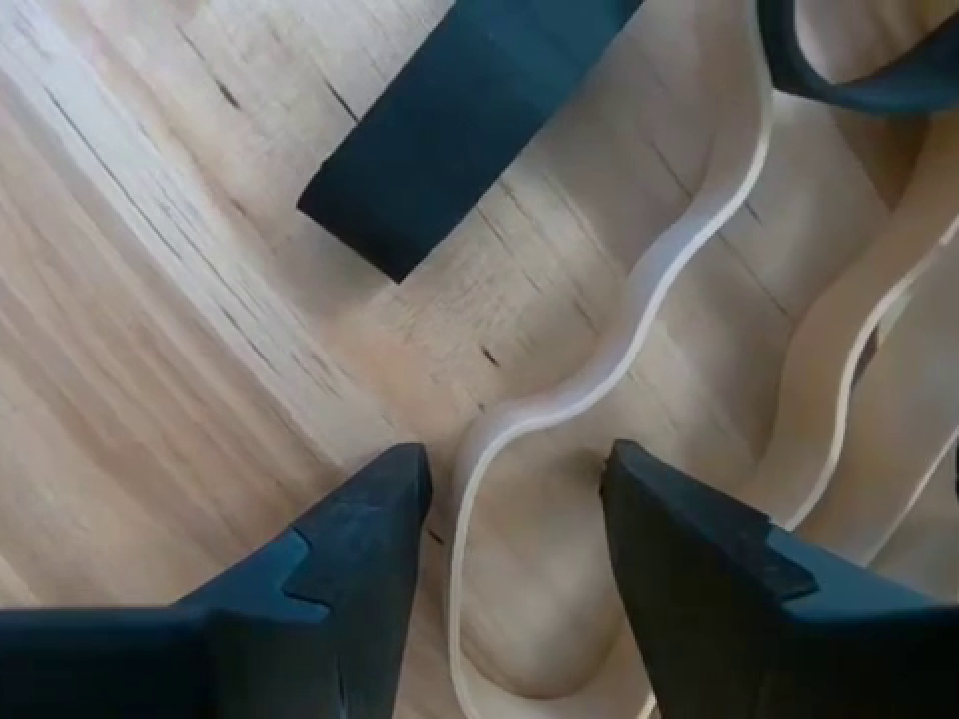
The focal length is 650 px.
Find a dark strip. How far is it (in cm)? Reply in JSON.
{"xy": [498, 66], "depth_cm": 8.5}
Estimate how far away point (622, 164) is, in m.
0.101
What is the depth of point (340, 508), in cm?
7.7
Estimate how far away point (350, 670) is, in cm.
6.3
